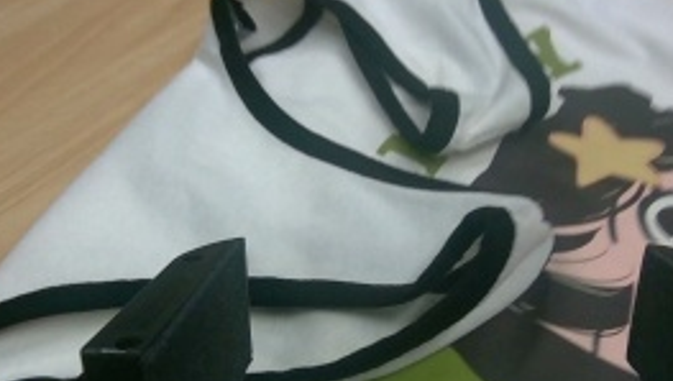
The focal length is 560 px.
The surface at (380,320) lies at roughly 15.0 centimetres from the camera.
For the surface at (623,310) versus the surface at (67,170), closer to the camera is the surface at (623,310).
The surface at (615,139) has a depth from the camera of 19.1 centimetres.
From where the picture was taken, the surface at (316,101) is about 21.5 centimetres away.
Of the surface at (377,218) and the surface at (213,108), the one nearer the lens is the surface at (377,218).
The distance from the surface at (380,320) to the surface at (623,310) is 6.8 centimetres.
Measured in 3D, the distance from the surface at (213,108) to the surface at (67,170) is 5.7 centimetres.
